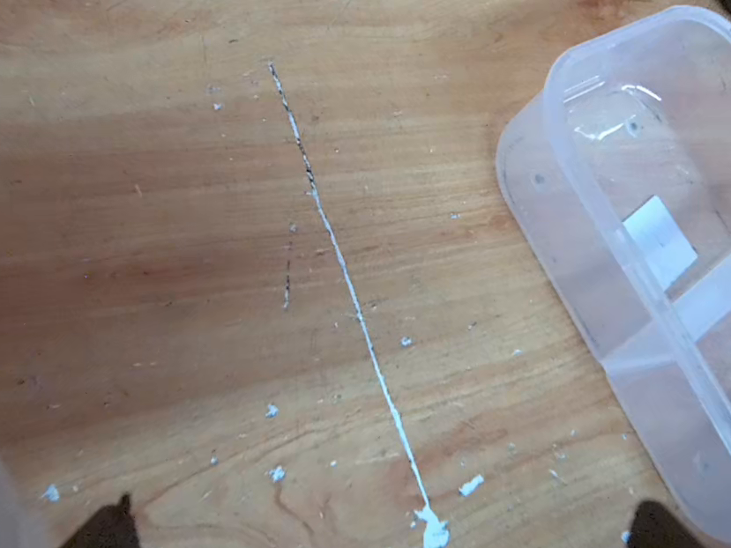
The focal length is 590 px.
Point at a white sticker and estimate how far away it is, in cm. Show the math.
Location: (651, 224)
Endpoints: (638, 208), (681, 273)
Size in the image = √((681 − 638)² + (273 − 208)²) = 78 px
Actual size ≈ 3.6 cm
Depth = focal length × actual size ÷ size in the image = 590 × 3.6 ÷ 78 = 27.2 cm
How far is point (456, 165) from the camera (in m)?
0.264
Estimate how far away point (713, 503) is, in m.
0.224
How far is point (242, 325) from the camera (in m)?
0.205
